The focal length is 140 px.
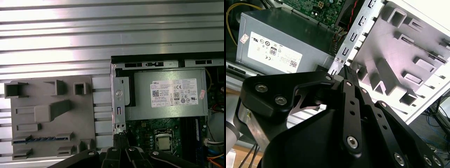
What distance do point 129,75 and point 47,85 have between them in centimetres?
25.3

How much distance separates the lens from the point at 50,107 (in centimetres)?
23.5

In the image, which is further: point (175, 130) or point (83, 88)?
point (175, 130)

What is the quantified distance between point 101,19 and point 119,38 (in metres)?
0.072

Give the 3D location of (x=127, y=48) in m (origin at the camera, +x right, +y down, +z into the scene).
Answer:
(0.044, -0.103, 0.383)

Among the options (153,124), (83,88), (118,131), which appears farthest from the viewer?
(153,124)

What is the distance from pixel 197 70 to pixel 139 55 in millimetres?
99

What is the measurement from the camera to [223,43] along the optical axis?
0.386 meters

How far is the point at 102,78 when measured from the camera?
0.380 m

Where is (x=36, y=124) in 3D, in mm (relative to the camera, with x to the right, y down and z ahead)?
(-192, 99, 355)

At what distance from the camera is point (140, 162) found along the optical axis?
0.317ft

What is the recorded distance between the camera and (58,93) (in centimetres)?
34.2

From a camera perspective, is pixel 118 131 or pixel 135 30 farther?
pixel 135 30

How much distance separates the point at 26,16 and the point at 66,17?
0.364ft

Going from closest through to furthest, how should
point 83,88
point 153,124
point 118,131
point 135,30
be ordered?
point 118,131 → point 83,88 → point 153,124 → point 135,30

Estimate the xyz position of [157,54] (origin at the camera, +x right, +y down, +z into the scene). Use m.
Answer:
(0.071, -0.048, 0.212)

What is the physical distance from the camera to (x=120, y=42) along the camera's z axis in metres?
0.383

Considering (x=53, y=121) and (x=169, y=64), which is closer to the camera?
(x=169, y=64)

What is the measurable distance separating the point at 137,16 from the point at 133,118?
29.8 cm

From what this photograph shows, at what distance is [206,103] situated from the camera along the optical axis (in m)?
0.223

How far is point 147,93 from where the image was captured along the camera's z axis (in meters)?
0.222

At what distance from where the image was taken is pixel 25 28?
14.96 inches

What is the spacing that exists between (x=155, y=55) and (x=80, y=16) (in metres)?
0.273
